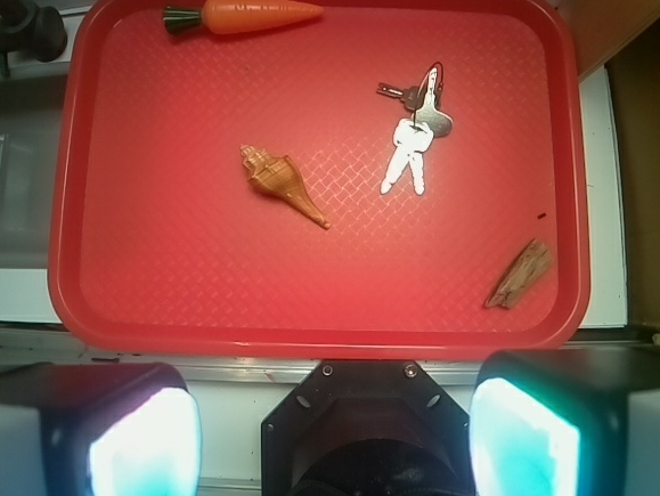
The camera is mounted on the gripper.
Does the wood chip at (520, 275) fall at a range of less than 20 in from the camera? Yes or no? yes
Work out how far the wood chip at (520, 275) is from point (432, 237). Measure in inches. about 2.9 in
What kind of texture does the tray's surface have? a raised crisscross pattern
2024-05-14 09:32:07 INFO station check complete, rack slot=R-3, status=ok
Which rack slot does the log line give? The rack slot given is R-3.
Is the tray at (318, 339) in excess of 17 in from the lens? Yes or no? no
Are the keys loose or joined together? joined together
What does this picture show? A red tray seen from above holds a toy carrot, a spiral seashell, a bunch of keys and a small piece of wood, with a gripper at the bottom edge.
